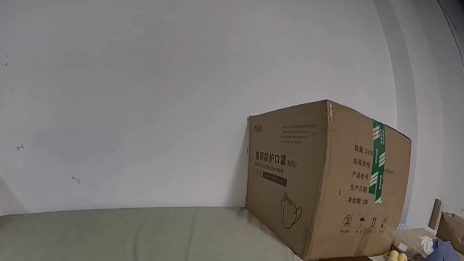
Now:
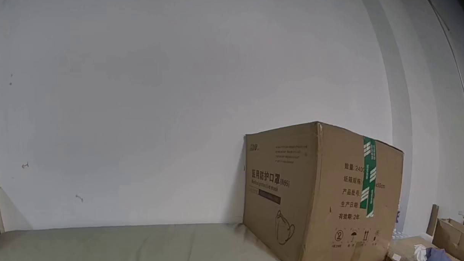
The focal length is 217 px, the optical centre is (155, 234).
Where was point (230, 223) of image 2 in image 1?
[232, 206]
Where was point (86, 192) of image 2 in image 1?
[82, 173]
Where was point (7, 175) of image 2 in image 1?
[2, 158]
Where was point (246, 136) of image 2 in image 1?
[250, 118]
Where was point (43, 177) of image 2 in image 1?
[39, 159]
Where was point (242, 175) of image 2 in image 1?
[245, 158]
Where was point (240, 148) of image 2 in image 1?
[243, 129]
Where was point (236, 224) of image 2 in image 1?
[238, 208]
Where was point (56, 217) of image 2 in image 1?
[52, 200]
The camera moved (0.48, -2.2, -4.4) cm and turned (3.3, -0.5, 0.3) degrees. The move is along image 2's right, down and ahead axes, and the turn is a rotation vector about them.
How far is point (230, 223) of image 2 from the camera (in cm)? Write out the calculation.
Match in image 1: (232, 206)
Lens distortion: small
Corrected for the turn = (232, 206) rotated by (-3.3, 0.5, -0.3) degrees = (234, 218)
Disparity in y = 218 − 223 = -5 px, too small to triangulate
Estimated depth ≈ 117.8 cm
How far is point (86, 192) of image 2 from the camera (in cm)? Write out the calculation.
Match in image 1: (82, 173)
Lens distortion: small
Corrected for the turn = (82, 173) rotated by (-3.3, 0.5, -0.3) degrees = (85, 187)
Disparity in y = 187 − 192 = -5 px, too small to triangulate
Estimated depth ≈ 114.9 cm
